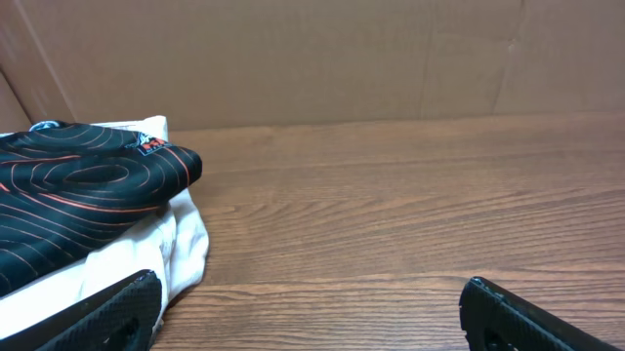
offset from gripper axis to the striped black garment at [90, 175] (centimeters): left by 19, down by 4
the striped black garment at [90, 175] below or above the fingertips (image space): above
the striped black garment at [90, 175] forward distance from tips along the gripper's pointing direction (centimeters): 16
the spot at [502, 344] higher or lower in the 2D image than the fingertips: lower
